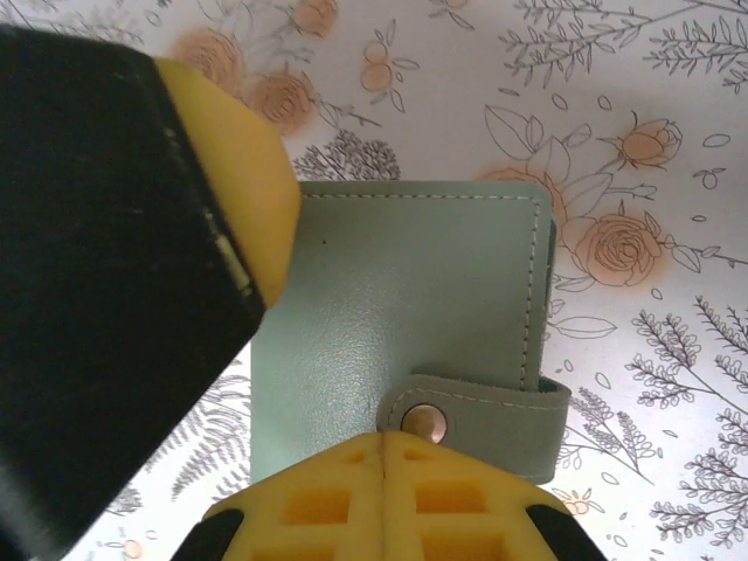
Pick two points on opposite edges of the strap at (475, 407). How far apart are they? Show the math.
Actual size ≈ 3.8 cm
Opposite edges: (399, 382), (561, 437)
Size in the image = √((561 − 399)² + (437 − 382)²) = 171 px
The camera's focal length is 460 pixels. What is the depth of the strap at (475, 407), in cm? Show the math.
Distance from the camera = focal length × actual size / size in the image = 460 × 3.8 / 171 = 10.2 cm
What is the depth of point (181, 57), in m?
0.202
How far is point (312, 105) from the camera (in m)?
0.190
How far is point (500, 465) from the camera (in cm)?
9.9
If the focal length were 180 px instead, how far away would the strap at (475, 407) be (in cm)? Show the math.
Distance from the camera = focal length × actual size / size in the image = 180 × 3.8 / 171 = 4.0 cm
